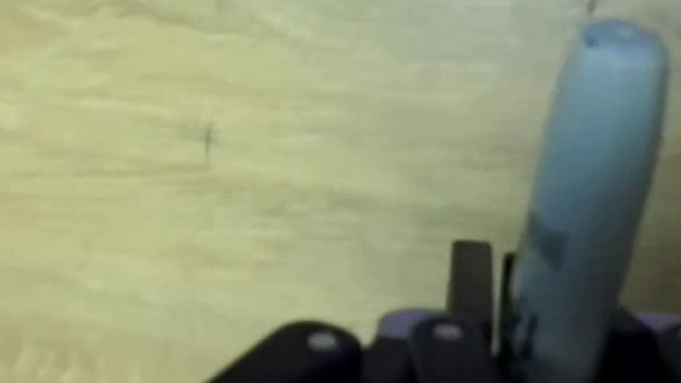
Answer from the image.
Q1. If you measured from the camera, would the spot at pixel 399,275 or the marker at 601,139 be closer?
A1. the marker at 601,139

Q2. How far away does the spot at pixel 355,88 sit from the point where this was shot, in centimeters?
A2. 33.0 centimeters

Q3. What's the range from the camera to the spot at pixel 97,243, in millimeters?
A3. 385 millimeters

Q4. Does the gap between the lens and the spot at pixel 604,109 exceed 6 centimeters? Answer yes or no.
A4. yes

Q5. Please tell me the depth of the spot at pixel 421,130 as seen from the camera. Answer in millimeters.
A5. 326 millimeters

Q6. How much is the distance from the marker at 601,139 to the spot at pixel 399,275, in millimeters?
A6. 237 millimeters

